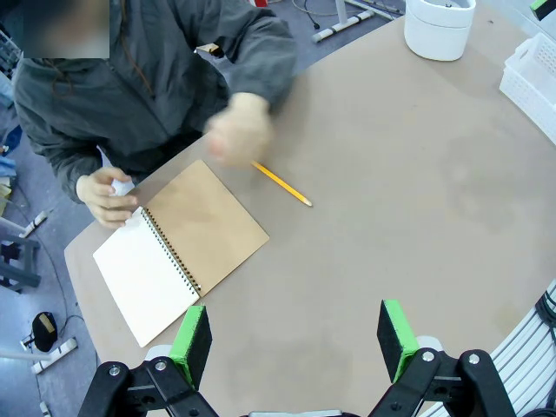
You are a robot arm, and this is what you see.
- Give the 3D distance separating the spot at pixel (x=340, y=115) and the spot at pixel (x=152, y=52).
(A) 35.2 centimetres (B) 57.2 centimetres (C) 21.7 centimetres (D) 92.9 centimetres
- A
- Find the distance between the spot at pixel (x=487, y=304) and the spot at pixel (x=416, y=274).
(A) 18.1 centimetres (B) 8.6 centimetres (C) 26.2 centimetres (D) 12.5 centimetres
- D
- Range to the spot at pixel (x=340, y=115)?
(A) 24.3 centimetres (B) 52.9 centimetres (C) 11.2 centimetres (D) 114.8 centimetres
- B
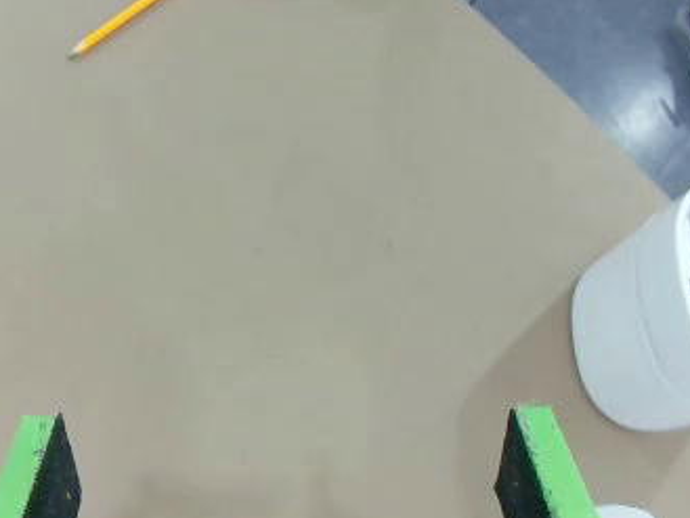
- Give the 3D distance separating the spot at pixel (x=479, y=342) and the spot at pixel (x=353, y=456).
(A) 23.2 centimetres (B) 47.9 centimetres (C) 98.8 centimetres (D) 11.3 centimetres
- D
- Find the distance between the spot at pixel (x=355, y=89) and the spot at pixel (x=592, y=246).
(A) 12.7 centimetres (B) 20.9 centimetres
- B
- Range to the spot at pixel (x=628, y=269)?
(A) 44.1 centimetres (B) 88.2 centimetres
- A
